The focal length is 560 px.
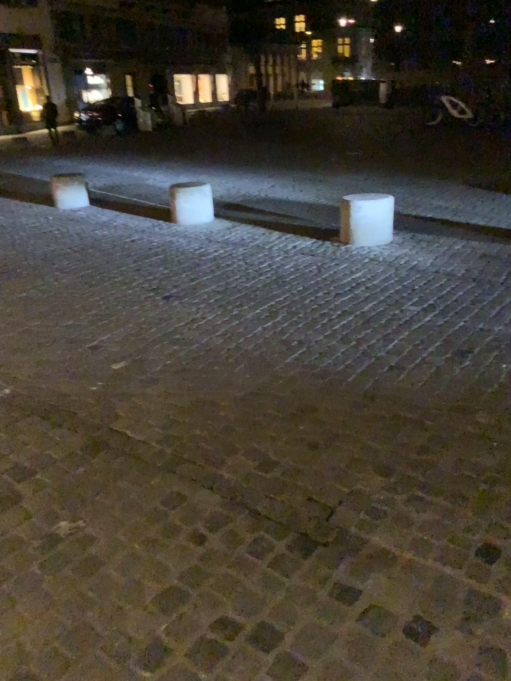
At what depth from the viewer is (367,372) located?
9.73 feet

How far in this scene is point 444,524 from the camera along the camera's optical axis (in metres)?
1.96

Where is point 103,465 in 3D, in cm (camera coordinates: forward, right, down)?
(236, -63, 55)

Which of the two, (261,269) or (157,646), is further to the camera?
(261,269)

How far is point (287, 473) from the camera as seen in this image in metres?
2.26

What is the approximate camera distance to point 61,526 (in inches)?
79.2

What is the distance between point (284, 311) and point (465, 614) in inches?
95.6

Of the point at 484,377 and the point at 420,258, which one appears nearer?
the point at 484,377

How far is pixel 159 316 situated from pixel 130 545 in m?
2.11

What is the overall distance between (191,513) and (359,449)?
0.76 m

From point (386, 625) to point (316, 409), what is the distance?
117cm

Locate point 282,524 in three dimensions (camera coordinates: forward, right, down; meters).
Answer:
(2.00, 0.10, 0.68)

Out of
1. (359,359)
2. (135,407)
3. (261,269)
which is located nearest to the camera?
(135,407)

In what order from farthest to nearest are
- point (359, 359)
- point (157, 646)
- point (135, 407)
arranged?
point (359, 359), point (135, 407), point (157, 646)

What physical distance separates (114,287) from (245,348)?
5.32 ft

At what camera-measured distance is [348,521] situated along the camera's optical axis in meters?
2.00

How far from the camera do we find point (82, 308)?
406 cm

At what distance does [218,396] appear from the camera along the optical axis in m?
2.83

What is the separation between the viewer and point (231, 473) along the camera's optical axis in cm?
228

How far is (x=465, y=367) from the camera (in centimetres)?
296

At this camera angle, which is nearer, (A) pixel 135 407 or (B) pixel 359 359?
(A) pixel 135 407

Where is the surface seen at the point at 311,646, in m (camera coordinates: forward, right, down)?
(1.54, 0.16, 0.86)

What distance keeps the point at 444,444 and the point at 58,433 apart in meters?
1.71
